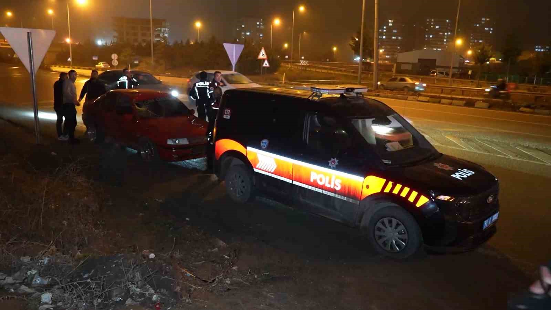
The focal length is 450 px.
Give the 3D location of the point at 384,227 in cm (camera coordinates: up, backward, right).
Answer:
(-83, -514, 126)

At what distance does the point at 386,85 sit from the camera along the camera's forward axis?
3297 centimetres

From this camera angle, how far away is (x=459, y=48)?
66375mm

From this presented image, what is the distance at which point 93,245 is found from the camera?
4.89 metres

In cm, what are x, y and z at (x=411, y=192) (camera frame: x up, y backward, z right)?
(-40, -483, 147)

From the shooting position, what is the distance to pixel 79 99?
11750 millimetres

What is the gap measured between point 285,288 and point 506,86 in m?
25.1

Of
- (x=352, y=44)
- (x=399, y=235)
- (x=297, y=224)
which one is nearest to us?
(x=399, y=235)

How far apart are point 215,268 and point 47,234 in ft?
6.58

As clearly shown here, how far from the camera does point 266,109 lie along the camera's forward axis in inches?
255

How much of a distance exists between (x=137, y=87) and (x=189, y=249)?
43.8ft

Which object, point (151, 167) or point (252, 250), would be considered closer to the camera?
point (252, 250)

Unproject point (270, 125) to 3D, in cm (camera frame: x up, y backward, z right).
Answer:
(43, -639, -7)

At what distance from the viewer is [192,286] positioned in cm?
413

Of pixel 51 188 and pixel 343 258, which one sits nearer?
pixel 343 258

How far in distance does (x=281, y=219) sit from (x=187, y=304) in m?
2.67

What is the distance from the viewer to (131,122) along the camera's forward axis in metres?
9.72

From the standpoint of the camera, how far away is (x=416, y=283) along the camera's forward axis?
4570 millimetres

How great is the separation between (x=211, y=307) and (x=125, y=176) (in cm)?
521

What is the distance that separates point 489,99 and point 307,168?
2236 cm

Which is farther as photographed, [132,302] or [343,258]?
[343,258]

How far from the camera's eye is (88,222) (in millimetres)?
5418

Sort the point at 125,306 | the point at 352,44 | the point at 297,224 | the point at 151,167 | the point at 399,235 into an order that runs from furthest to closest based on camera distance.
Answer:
the point at 352,44, the point at 151,167, the point at 297,224, the point at 399,235, the point at 125,306
